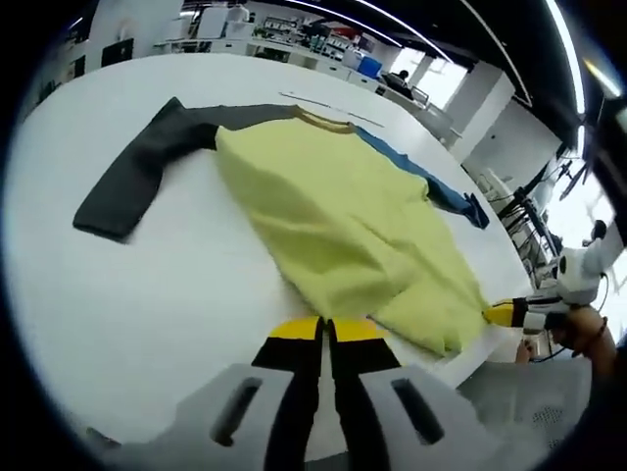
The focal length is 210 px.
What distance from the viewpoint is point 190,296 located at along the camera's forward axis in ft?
0.374

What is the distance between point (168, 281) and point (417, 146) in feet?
2.119

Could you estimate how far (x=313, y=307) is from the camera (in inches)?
5.32

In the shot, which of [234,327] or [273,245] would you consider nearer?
[234,327]

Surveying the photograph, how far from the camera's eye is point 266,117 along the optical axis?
11.40 inches

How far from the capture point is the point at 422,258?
213mm

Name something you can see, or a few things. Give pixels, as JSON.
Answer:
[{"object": "white table", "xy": [147, 294]}]

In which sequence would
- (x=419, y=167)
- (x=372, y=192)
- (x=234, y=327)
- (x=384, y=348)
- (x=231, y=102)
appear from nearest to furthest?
(x=384, y=348) < (x=234, y=327) < (x=372, y=192) < (x=231, y=102) < (x=419, y=167)

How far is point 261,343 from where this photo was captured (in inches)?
4.56

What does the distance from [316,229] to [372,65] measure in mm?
2744

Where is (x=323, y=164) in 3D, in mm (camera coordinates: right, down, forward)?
(2, -84, 253)

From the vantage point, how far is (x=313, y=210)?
0.536ft

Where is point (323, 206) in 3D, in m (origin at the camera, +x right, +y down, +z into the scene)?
(0.001, -0.020, 0.166)

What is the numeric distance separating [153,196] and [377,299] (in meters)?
0.212

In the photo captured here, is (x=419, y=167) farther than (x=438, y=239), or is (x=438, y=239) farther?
(x=419, y=167)

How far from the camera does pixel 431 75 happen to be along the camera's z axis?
154.43 inches

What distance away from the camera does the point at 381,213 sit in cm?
23.5

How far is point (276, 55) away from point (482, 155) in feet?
17.161
